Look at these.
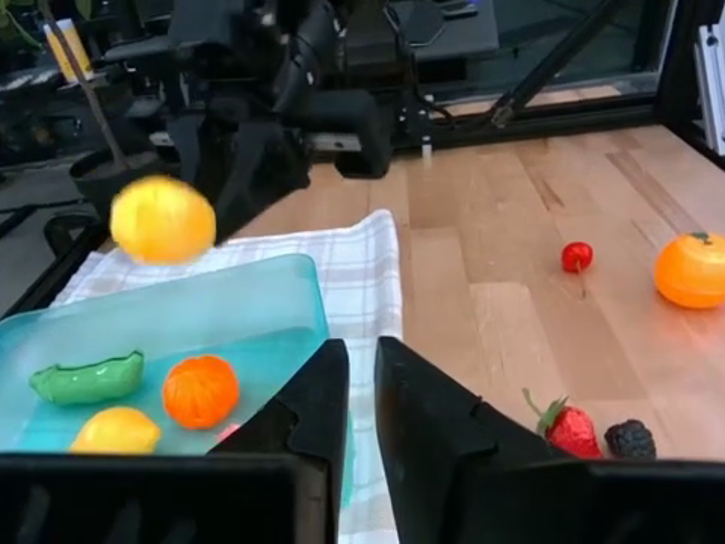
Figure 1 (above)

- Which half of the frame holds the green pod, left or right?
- Left.
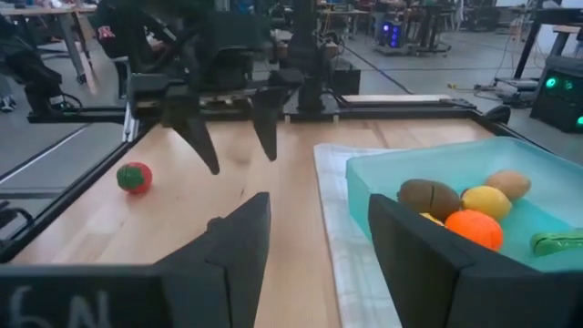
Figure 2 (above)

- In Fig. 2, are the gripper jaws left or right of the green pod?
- Left.
